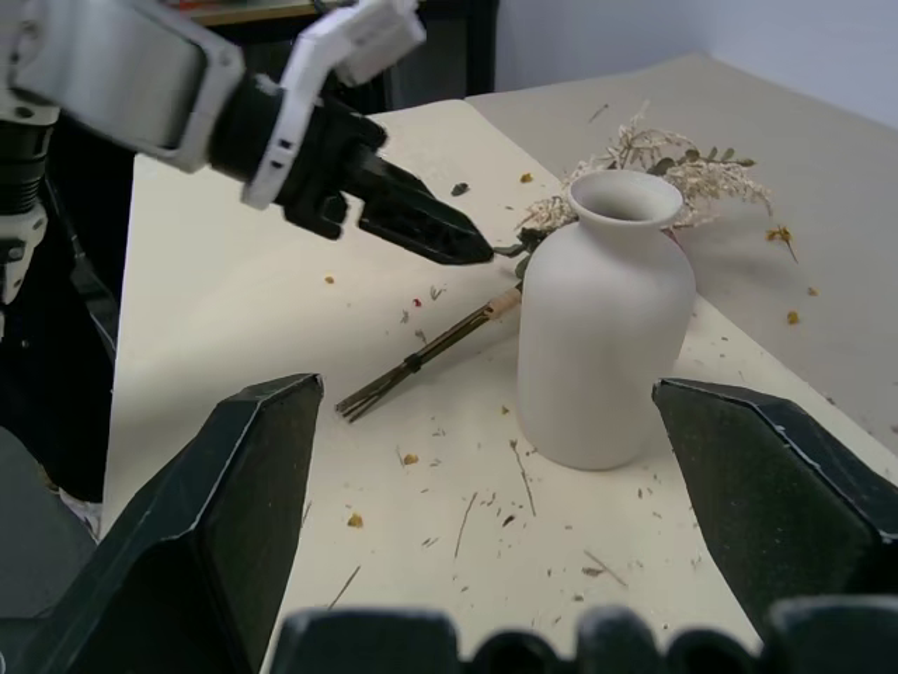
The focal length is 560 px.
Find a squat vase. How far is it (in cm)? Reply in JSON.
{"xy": [606, 323], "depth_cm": 22.8}
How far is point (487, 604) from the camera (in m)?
0.24
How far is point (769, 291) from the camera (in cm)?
39.9
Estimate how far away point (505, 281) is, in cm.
41.7
